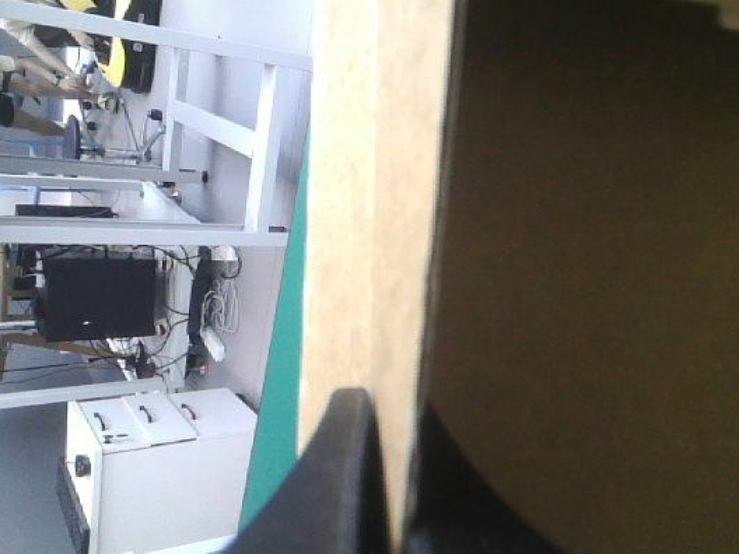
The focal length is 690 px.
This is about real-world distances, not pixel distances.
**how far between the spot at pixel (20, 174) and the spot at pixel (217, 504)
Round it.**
Around 1.7 m

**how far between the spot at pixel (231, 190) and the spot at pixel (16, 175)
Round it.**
Around 1.0 m

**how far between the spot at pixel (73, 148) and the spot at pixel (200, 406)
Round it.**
Around 2.0 m

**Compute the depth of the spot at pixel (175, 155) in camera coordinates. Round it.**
Around 3.2 m

